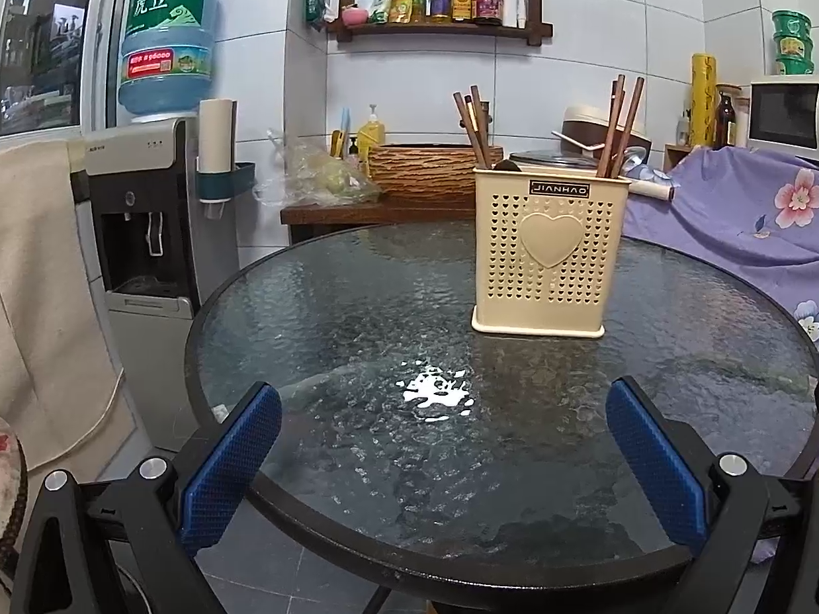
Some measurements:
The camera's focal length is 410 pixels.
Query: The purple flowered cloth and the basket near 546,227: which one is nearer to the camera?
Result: the basket
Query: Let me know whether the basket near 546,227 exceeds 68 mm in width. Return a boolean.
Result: true
